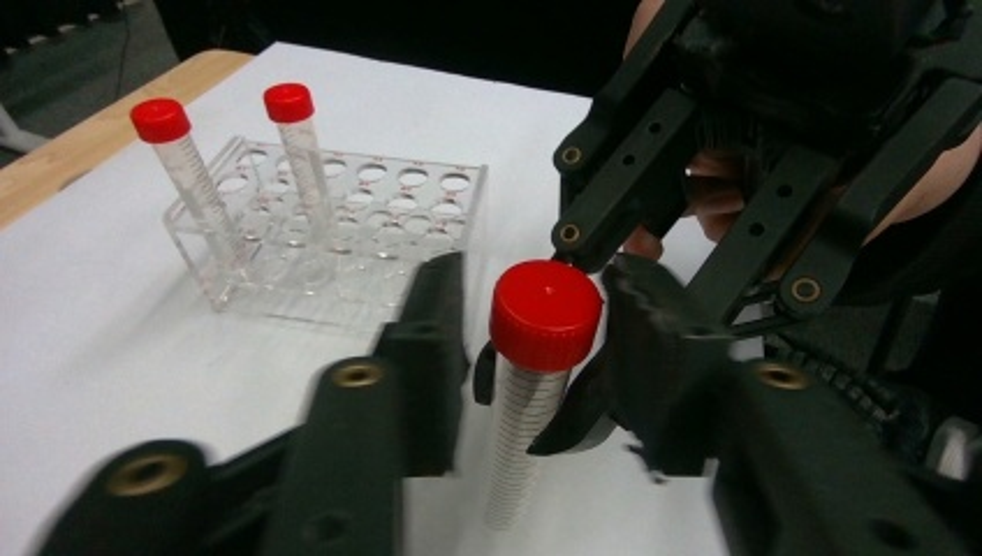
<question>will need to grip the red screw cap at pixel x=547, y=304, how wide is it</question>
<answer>It measures about 1.9 centimeters.</answer>
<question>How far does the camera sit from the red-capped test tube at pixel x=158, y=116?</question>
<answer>21.4 centimeters from the camera.</answer>
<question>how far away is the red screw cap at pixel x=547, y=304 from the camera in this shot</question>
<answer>Around 9.3 centimeters.</answer>
